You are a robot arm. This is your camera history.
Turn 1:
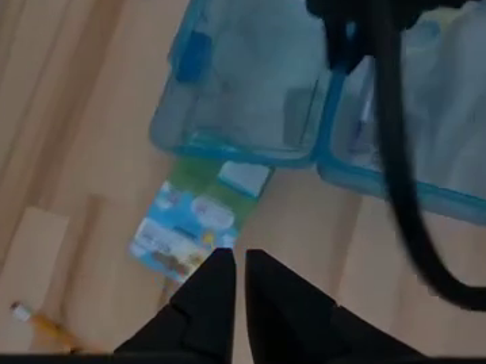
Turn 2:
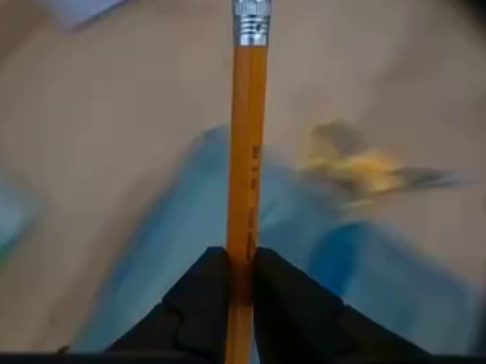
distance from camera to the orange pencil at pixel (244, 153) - 90 millimetres.
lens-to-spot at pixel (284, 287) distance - 83 millimetres.
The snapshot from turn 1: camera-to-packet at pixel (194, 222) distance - 338 millimetres.
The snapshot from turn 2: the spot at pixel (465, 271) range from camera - 423 millimetres.
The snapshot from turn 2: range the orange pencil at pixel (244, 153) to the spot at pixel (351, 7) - 381 millimetres.
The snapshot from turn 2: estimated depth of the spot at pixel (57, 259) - 255 millimetres.
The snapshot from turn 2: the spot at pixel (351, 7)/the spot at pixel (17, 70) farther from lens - The spot at pixel (351, 7).
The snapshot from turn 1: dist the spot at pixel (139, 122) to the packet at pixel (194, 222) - 106 millimetres.
